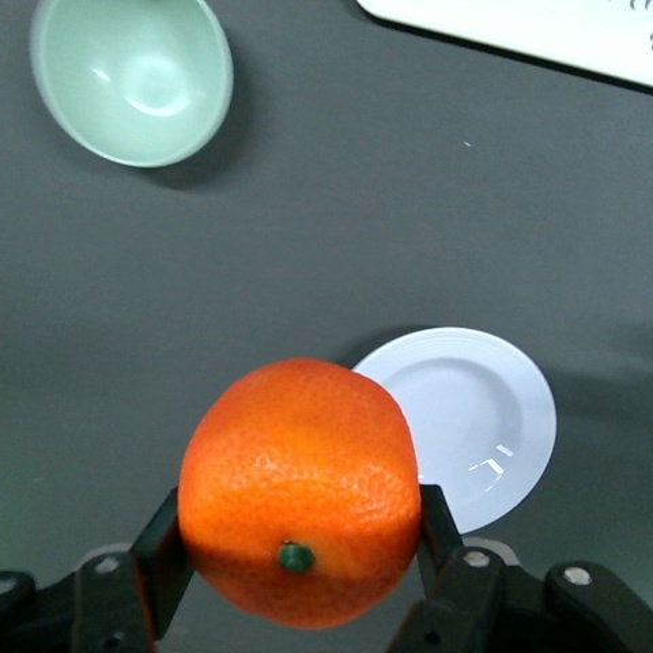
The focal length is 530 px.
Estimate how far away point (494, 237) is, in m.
0.48
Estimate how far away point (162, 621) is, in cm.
12.5
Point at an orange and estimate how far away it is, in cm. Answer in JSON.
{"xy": [299, 504], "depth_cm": 11.9}
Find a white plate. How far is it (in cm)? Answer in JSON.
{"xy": [475, 400], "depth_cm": 51.3}
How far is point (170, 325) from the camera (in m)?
0.48
